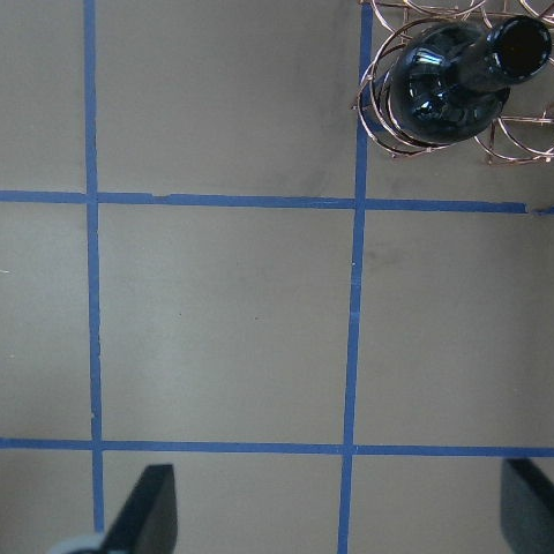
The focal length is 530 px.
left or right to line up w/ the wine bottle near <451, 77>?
right
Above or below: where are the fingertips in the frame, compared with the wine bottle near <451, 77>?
below
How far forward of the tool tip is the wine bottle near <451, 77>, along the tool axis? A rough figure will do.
14 cm
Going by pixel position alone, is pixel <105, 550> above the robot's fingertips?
no
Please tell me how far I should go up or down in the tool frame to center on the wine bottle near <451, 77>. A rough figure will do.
up by 15 cm
